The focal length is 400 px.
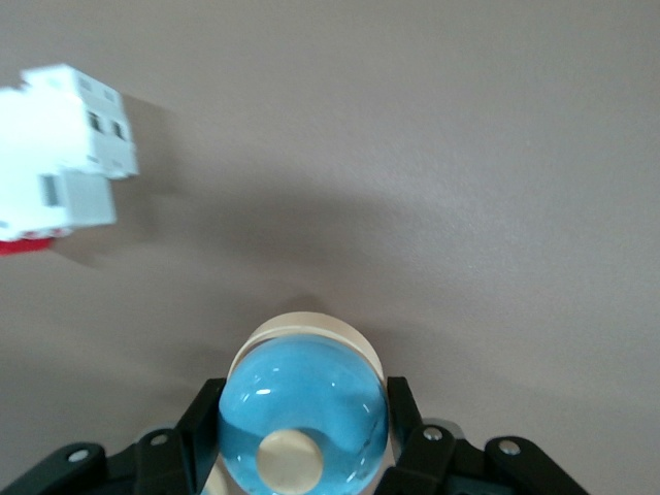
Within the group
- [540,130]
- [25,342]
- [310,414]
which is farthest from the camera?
[25,342]

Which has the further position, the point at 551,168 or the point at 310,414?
the point at 551,168

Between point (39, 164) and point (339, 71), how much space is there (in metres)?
0.142

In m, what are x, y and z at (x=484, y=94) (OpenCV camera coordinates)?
(0.074, -0.076, 0.194)

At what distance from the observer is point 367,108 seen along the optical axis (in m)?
0.197

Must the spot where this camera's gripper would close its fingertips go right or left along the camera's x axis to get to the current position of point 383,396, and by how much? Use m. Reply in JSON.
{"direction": "right", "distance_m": 0.028}

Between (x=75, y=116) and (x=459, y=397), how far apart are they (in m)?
0.225

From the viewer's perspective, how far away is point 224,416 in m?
0.127

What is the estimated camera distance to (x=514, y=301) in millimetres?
203

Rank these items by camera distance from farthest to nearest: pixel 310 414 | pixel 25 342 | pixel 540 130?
pixel 25 342 > pixel 540 130 > pixel 310 414

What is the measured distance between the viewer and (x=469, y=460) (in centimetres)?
10.7

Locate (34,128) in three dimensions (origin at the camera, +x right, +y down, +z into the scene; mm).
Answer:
(-127, -52, 169)

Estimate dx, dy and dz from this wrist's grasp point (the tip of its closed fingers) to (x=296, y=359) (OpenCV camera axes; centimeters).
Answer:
(0.0, -2.5, -3.9)

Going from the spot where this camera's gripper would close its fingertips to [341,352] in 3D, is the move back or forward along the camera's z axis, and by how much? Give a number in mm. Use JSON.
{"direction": "back", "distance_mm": 34}

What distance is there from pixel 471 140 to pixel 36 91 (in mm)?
197

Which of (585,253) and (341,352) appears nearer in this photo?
(341,352)

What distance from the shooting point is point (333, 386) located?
122mm

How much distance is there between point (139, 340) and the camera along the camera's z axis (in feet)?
0.699

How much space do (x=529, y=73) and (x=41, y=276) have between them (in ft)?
0.892

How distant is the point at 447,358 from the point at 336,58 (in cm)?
16.2

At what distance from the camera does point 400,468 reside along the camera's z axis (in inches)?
3.66

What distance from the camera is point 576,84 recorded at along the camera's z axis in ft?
0.630

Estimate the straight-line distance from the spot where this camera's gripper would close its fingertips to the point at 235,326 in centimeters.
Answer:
6.4

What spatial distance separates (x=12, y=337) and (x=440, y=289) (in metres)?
0.232

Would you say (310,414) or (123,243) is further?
(123,243)

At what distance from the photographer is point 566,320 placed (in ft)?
0.665

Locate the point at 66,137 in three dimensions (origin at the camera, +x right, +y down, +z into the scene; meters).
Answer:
(-0.114, -0.048, 0.169)
